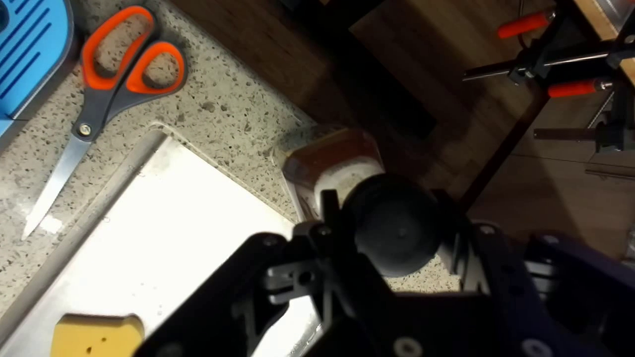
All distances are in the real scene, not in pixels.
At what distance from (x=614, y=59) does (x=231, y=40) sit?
3.255ft

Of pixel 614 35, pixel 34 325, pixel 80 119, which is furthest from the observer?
pixel 34 325

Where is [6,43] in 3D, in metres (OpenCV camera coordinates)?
(-0.222, -0.096, 0.257)

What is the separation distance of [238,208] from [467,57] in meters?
1.159

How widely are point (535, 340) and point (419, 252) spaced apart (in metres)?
0.085

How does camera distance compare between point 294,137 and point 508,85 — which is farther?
point 508,85

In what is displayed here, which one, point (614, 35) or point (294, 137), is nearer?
point (294, 137)

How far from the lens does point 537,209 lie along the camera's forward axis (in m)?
1.049

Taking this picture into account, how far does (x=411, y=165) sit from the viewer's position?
1.320 metres

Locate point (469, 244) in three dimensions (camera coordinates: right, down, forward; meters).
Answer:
(0.054, 0.024, 0.131)

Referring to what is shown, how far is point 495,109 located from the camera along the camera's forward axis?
54.13 inches

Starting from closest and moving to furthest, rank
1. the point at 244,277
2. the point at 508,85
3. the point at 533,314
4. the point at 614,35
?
the point at 533,314
the point at 244,277
the point at 614,35
the point at 508,85

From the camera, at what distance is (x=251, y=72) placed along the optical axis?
12.96 inches

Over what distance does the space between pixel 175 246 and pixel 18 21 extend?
0.298 metres

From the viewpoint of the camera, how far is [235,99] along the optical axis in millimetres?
327

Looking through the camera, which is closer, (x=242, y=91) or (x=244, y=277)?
(x=244, y=277)

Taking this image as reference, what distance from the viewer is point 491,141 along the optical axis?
1.387m

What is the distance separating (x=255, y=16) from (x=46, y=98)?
94.9 cm

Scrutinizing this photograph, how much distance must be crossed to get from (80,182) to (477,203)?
1.250 meters

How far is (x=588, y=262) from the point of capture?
0.351 ft

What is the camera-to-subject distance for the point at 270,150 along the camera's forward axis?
341 mm

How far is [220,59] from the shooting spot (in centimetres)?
32.0

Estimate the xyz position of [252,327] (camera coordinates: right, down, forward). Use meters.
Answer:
(-0.020, 0.043, 0.106)
